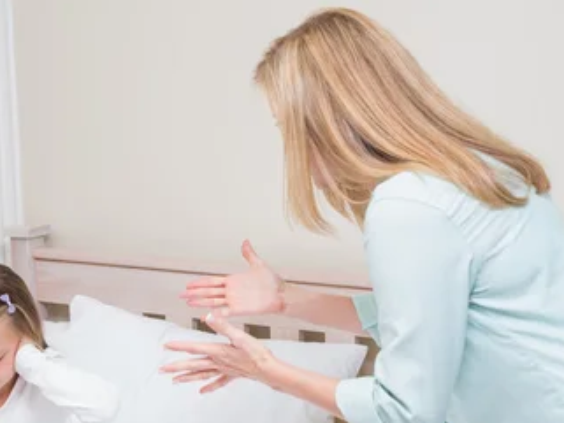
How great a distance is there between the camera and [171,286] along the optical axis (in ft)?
7.81

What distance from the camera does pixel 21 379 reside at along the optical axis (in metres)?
2.00

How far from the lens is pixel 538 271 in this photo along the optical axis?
1.30 metres

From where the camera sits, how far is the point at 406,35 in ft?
7.16

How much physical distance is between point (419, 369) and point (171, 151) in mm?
1310

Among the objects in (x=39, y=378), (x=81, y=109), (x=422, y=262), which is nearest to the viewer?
(x=422, y=262)

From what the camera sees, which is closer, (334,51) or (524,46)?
(334,51)

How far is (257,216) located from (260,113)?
233mm

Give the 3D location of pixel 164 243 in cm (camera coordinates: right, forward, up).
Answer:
(-28, 249, -8)

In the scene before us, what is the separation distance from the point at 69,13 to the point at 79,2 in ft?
0.13

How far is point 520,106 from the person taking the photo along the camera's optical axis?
2.11 meters

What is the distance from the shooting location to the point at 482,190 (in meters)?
1.27

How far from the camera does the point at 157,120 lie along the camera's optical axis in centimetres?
246

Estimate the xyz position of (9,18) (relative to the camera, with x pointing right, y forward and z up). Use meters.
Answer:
(-0.67, 2.58, 0.48)

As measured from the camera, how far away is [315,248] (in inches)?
91.5

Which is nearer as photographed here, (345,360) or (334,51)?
(334,51)

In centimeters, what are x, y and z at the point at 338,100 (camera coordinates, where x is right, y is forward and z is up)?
(7, 132, 14)

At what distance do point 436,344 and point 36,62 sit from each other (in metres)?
1.64

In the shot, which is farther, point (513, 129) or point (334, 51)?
point (513, 129)

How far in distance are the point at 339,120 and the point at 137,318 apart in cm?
115

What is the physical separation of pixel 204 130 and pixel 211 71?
137 millimetres

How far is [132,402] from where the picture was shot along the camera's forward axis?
85.8 inches

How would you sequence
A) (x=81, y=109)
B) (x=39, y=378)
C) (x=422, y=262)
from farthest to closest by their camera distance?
(x=81, y=109)
(x=39, y=378)
(x=422, y=262)
